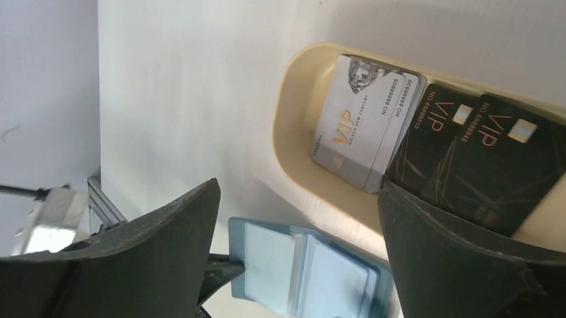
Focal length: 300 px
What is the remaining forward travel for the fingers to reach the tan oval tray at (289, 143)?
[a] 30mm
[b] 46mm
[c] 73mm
c
